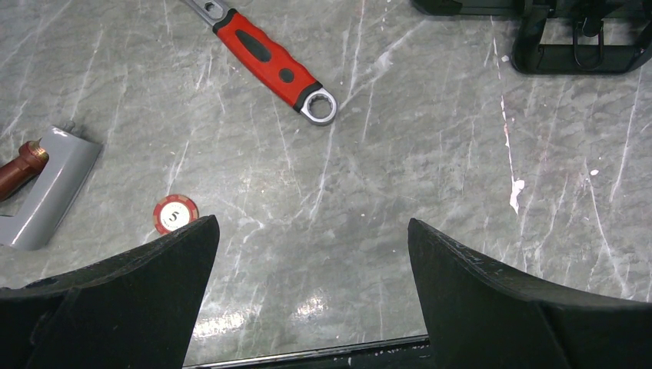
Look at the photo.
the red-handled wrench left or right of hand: left
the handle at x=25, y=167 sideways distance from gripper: left 24.6 cm
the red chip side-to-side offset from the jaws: left 13.0 cm
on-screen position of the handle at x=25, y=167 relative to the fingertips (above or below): above
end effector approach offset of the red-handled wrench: 19.7 cm
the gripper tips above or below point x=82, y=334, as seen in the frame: above
